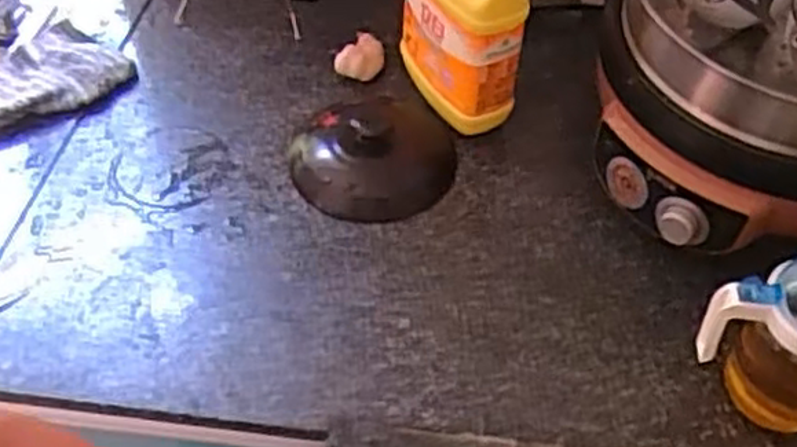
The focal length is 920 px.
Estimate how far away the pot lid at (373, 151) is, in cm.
90.6
